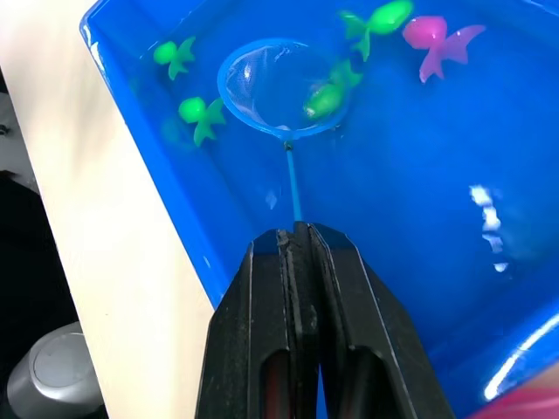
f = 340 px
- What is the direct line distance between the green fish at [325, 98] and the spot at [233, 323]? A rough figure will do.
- 14 cm.
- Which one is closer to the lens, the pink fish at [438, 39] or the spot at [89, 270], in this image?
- The pink fish at [438, 39].
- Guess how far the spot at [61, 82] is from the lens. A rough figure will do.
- 36 cm.
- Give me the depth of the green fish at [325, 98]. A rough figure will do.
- 17 cm.
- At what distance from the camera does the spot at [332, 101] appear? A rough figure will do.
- 17 cm.
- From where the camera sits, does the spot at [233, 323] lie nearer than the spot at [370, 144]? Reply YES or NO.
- YES.
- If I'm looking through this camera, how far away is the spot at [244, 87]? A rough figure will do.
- 18 cm.
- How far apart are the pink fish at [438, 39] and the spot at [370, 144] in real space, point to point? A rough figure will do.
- 6 cm.
